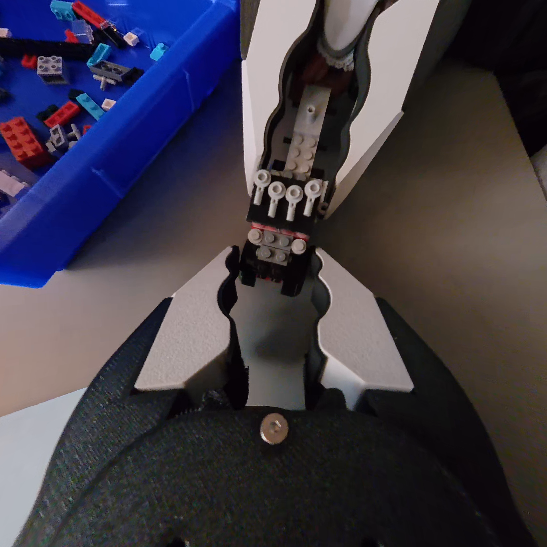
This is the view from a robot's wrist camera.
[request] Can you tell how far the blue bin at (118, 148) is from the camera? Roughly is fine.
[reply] 12 cm
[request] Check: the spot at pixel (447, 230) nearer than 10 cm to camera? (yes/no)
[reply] No
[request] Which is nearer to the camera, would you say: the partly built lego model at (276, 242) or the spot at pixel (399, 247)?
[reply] The partly built lego model at (276, 242)
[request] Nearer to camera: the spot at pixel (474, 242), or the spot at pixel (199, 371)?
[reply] The spot at pixel (199, 371)
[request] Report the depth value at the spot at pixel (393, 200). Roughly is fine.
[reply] 18 cm
